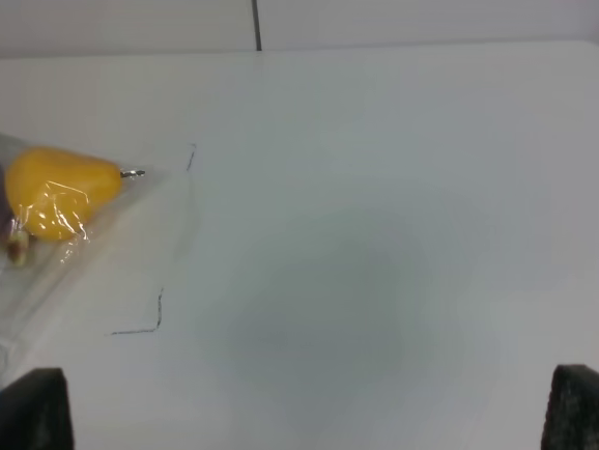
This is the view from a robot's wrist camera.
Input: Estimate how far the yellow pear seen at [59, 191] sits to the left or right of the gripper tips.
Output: Left 181mm
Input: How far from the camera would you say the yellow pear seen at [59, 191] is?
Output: 497mm
